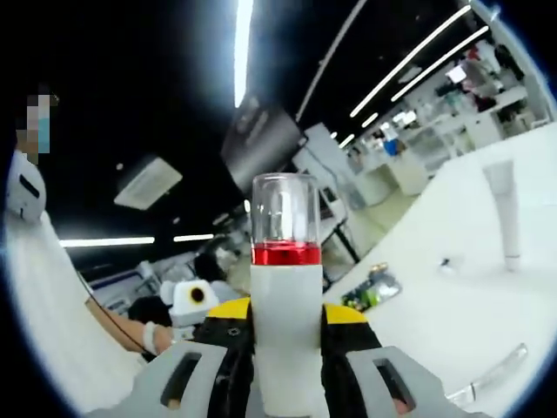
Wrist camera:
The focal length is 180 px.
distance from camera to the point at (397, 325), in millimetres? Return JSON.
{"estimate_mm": 254}
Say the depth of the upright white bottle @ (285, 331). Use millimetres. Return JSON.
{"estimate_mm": 82}
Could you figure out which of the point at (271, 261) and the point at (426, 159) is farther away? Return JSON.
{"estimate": "point at (426, 159)"}
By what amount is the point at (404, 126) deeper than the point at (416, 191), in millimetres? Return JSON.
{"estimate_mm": 1160}
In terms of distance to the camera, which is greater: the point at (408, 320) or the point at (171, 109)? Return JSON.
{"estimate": "point at (171, 109)"}
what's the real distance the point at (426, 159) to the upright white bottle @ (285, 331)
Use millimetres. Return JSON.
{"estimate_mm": 2107}
